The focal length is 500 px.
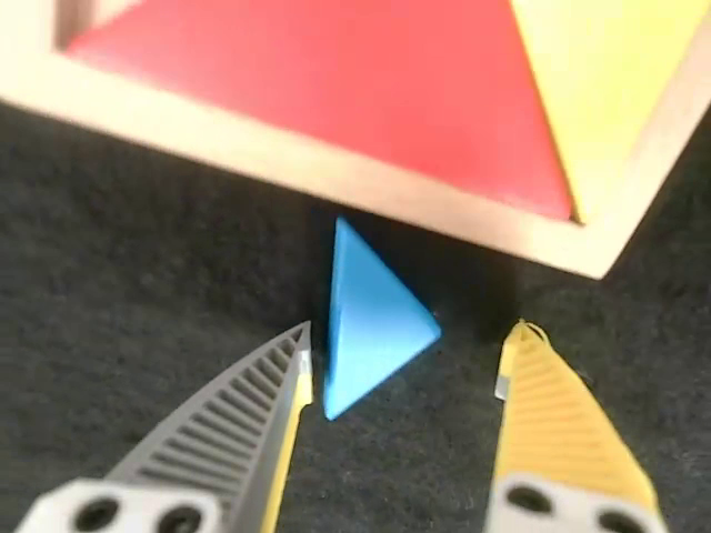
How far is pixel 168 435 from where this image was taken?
0.087 meters

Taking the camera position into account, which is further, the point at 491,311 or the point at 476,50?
the point at 491,311

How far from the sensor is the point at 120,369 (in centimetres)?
13.0

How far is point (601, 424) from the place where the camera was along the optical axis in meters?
0.090

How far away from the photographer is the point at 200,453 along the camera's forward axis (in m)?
0.084

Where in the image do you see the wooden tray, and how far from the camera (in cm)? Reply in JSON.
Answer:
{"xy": [334, 177], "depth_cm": 10.3}

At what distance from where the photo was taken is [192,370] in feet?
0.424

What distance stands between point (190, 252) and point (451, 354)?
0.067 metres

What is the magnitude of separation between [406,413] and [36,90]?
110mm

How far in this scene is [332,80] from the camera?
0.314 ft

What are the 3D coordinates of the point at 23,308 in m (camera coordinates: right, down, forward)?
(-0.077, 0.012, 0.123)

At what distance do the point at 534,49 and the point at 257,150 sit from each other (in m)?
0.056

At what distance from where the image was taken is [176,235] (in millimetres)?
114

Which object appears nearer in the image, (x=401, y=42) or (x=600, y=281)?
(x=401, y=42)

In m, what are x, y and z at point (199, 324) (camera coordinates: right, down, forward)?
(-0.035, 0.016, 0.123)

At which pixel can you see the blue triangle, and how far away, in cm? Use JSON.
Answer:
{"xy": [373, 323], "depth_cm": 11.3}

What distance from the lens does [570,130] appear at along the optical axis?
3.90 inches
